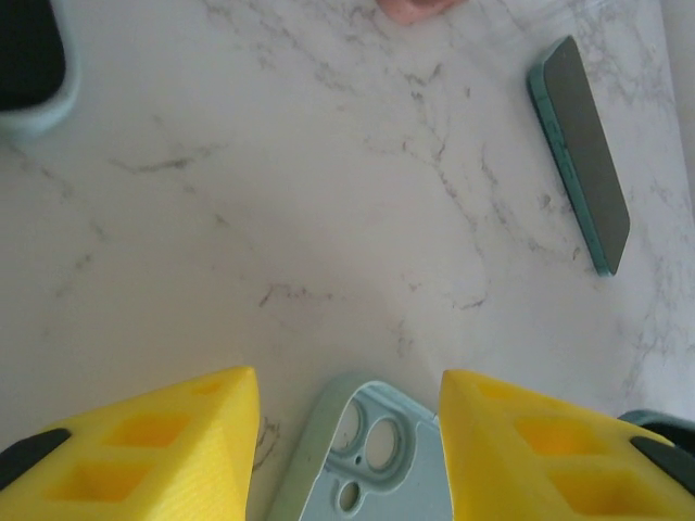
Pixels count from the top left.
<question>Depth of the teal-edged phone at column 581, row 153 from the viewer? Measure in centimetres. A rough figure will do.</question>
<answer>25</answer>
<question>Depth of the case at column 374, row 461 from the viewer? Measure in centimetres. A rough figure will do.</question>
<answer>13</answer>
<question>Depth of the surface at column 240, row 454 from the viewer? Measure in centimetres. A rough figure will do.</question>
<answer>8</answer>
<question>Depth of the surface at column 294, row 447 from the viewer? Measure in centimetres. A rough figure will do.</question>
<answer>11</answer>
